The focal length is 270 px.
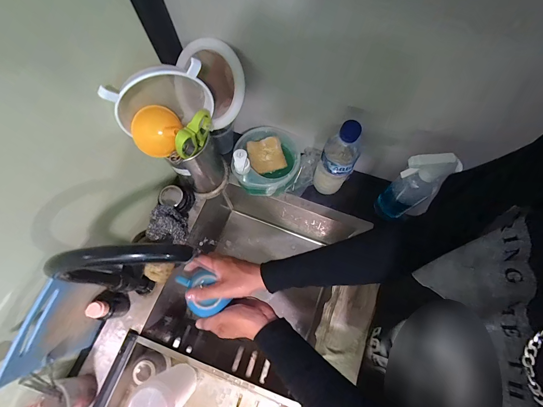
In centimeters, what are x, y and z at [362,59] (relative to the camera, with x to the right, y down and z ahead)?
(12.6, -20.0, 37.9)

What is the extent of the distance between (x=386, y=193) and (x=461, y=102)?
21.5 cm

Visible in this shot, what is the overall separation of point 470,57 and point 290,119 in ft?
1.042

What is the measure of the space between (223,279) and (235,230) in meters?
0.341

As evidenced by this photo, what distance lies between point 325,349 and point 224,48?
22.16 inches

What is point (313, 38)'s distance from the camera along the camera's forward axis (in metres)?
0.378

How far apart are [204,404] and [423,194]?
1.898 ft

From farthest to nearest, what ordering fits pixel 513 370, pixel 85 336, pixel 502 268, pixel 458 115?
pixel 85 336
pixel 458 115
pixel 502 268
pixel 513 370

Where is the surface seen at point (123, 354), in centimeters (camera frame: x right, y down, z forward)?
(-28.0, 28.7, 51.5)

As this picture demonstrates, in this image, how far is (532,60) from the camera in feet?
1.051

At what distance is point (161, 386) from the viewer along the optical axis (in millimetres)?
409

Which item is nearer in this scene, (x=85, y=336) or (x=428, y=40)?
(x=428, y=40)

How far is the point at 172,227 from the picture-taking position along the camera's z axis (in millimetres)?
542

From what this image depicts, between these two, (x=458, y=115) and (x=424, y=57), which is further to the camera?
(x=458, y=115)

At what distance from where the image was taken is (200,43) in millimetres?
441

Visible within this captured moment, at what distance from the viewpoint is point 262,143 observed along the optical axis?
2.005 ft

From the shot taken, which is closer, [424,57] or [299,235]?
[424,57]

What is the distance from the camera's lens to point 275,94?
20.66 inches

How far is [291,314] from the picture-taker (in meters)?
0.740

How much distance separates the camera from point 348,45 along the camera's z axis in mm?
364

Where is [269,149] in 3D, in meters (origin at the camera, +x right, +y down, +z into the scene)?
(-0.004, -0.121, 0.604)

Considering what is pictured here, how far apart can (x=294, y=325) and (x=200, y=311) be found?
34.6cm

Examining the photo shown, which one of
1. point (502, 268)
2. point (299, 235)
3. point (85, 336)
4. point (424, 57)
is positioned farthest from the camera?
point (299, 235)
